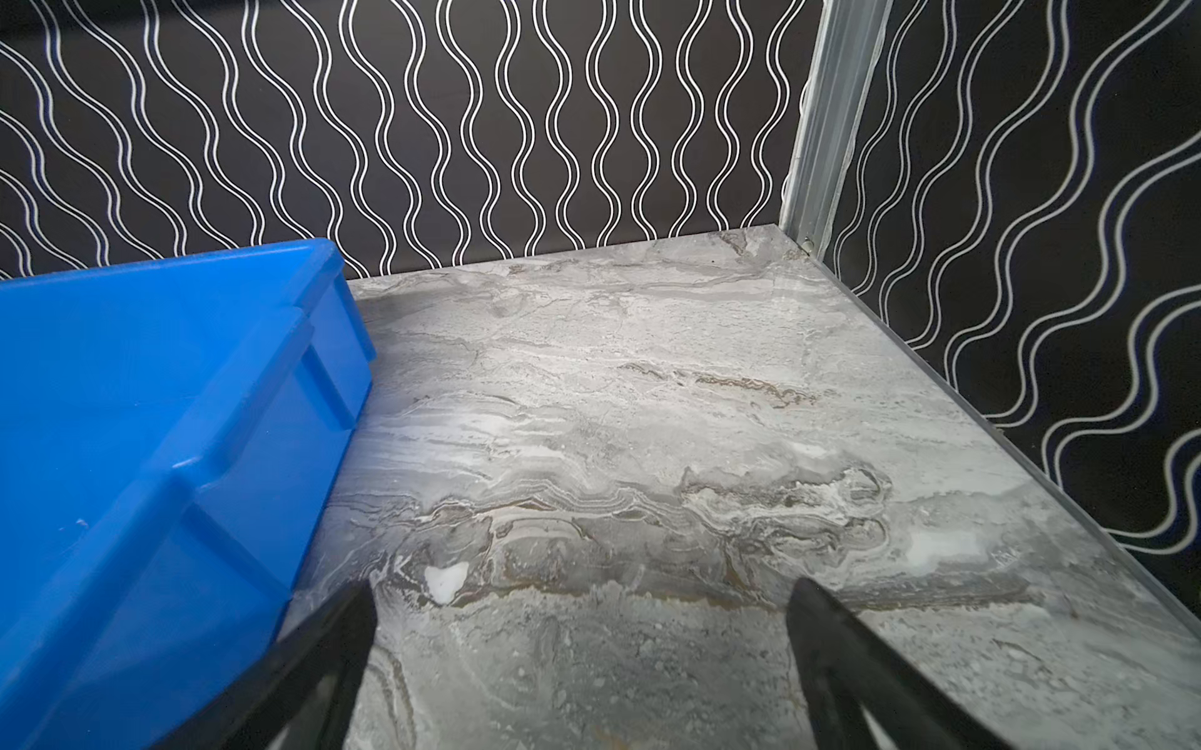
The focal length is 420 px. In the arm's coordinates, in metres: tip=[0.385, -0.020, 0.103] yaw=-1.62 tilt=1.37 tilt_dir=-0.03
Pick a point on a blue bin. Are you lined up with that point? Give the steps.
Blue bin: at (185, 376)
Spot straight below the gripper: (598, 727)
Gap right in the image ≈ -0.277 m
Gap up in the image ≈ 0.185 m
Image right, in the arm's axes = (cos(yaw), sin(yaw)) = (cos(-1.62), sin(-1.62)) = (-0.049, -0.999)
Image up, in the arm's axes = (-sin(yaw), cos(yaw)) = (0.999, -0.049)
Move = gap right * image right + gap up * image up = -0.277 * (-0.049, -0.999) + 0.185 * (0.999, -0.049) = (0.198, 0.268) m
Target = tip + move = (0.385, -0.020) + (0.198, 0.268) = (0.583, 0.248) m
Distance to move = sqrt(0.198^2 + 0.268^2) = 0.333 m
Lined up (within 0.02 m)? 0.333 >= 0.02, so no
